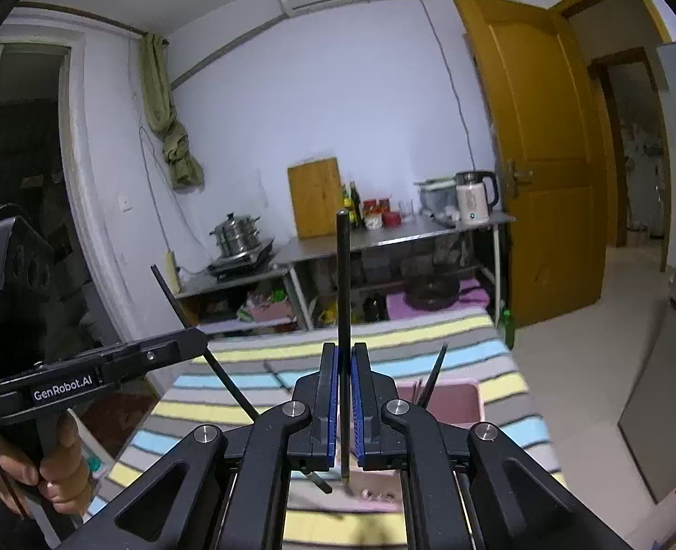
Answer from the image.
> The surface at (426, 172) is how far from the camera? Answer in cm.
around 155.2 cm
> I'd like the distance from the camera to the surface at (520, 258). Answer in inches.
around 51.6 in
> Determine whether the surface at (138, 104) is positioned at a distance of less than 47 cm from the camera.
no
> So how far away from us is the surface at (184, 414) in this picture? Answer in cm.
around 49.3 cm
